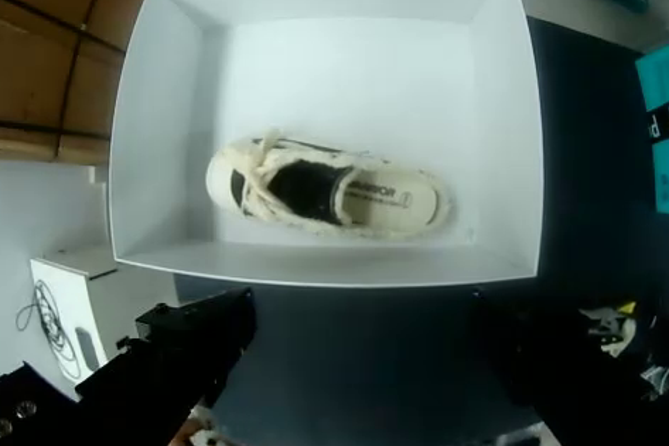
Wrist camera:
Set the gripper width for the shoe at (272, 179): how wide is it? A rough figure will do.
The shoe at (272, 179): about 8 centimetres.
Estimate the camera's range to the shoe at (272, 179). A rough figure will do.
It's 28 centimetres away.
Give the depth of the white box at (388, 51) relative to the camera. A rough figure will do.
Around 34 centimetres.
